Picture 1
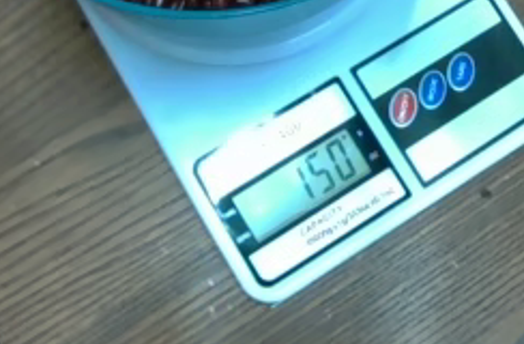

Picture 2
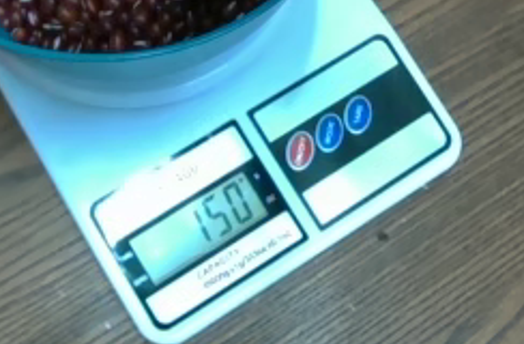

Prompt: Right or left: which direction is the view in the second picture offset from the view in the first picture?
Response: right

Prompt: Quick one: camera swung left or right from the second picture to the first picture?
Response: left

